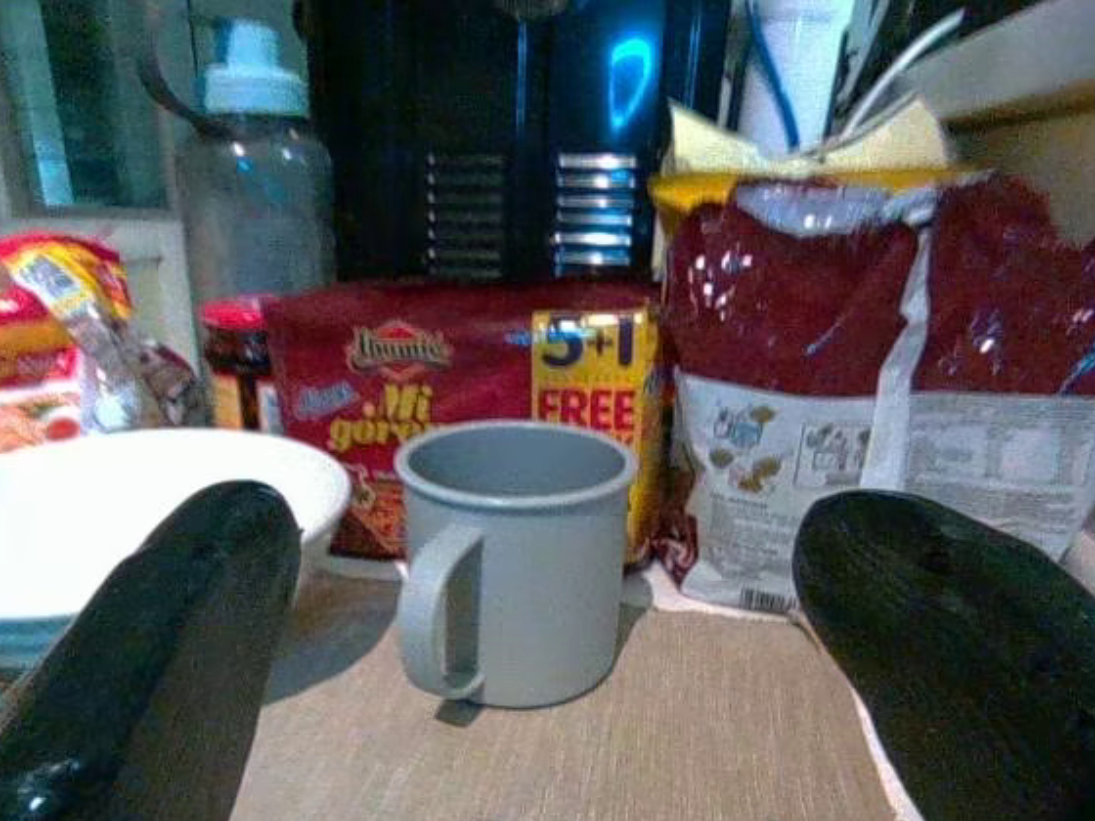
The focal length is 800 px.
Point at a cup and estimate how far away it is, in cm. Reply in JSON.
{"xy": [515, 503], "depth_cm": 23.6}
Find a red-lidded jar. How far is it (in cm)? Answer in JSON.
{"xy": [237, 352], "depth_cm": 41.5}
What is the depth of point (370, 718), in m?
0.260
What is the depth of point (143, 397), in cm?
41.4
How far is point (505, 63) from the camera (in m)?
0.489
